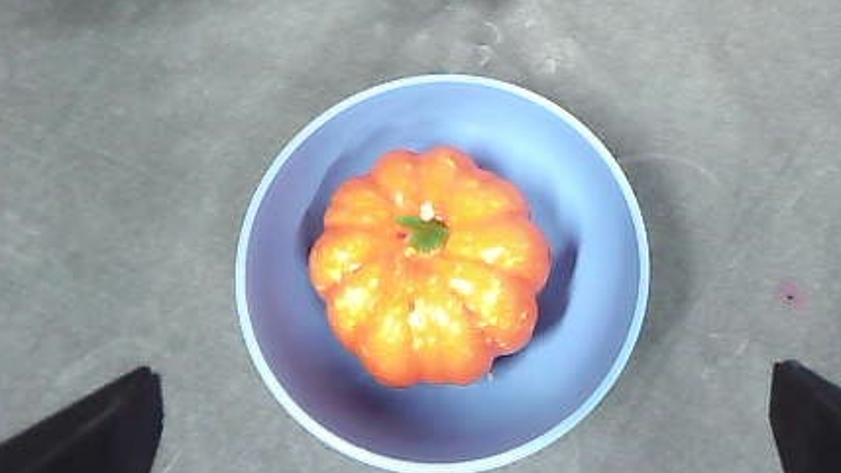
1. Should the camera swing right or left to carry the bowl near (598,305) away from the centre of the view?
left
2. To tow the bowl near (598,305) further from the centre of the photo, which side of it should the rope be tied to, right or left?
right
